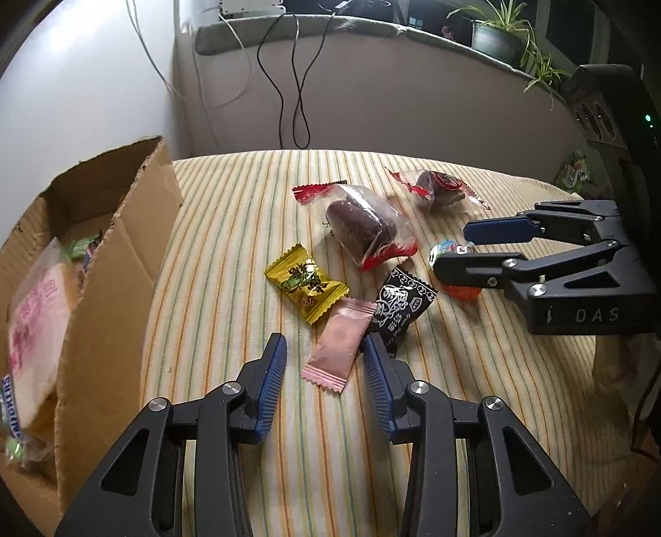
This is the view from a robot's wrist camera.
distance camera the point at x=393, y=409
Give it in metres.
0.07 m.
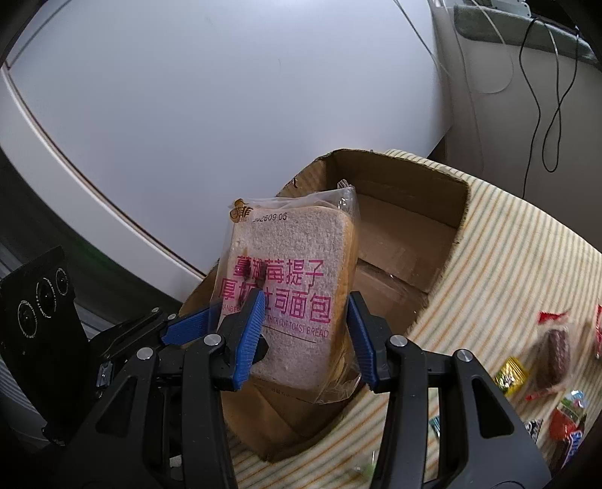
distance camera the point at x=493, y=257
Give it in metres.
0.16 m.
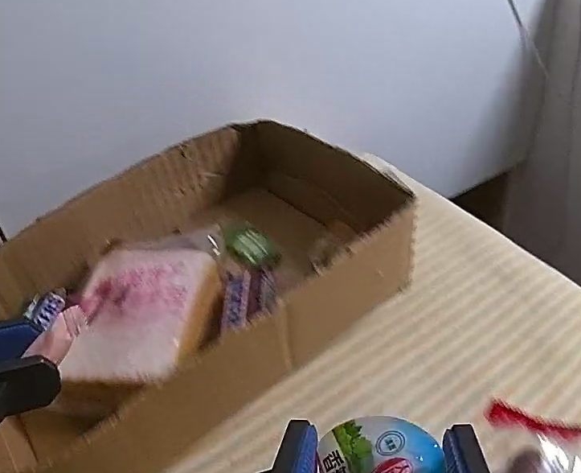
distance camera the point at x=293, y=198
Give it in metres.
0.37 m.
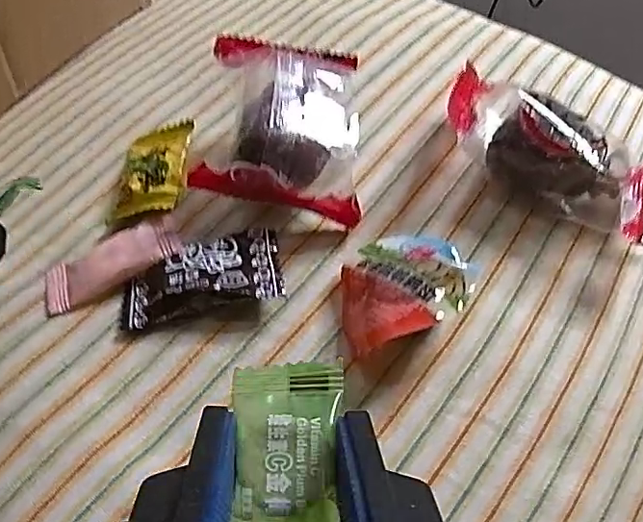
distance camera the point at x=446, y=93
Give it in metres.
0.24 m.
